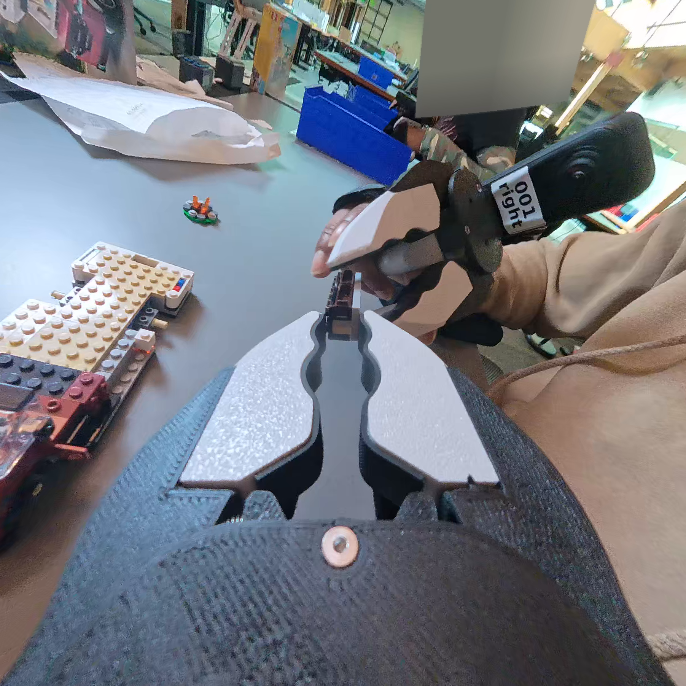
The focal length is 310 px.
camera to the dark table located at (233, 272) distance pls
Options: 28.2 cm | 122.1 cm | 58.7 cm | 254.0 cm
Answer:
28.2 cm
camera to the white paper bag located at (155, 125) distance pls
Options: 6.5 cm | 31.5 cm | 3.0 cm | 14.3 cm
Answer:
31.5 cm
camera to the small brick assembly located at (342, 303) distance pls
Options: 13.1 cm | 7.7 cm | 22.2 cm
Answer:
13.1 cm
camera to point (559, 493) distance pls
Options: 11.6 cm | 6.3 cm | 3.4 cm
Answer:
6.3 cm
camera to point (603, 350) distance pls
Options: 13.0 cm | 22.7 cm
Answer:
22.7 cm
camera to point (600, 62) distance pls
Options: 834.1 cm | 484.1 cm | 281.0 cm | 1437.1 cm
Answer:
484.1 cm
